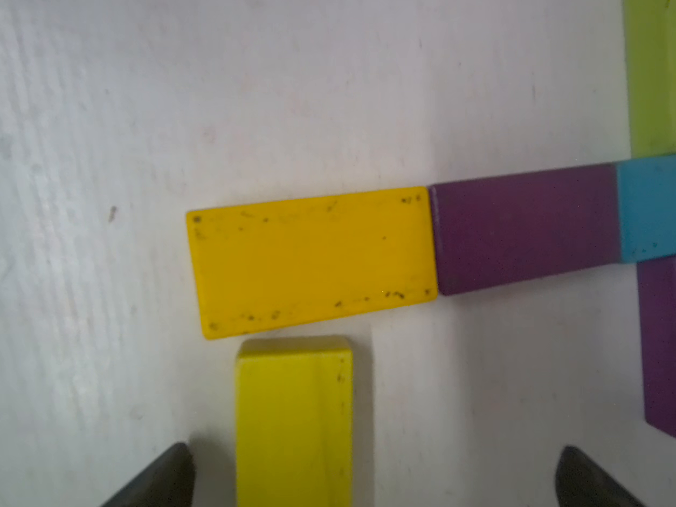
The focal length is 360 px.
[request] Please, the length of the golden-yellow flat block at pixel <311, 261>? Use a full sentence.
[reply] The estimated length of the golden-yellow flat block at pixel <311, 261> is 0.06 m.
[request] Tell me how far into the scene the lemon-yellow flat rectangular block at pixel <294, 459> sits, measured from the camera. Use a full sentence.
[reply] In this image, the depth of the lemon-yellow flat rectangular block at pixel <294, 459> is roughly 0.09 m.
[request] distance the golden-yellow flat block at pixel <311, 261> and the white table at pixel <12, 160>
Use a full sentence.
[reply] The distance from the golden-yellow flat block at pixel <311, 261> to the white table at pixel <12, 160> is 0.07 m.
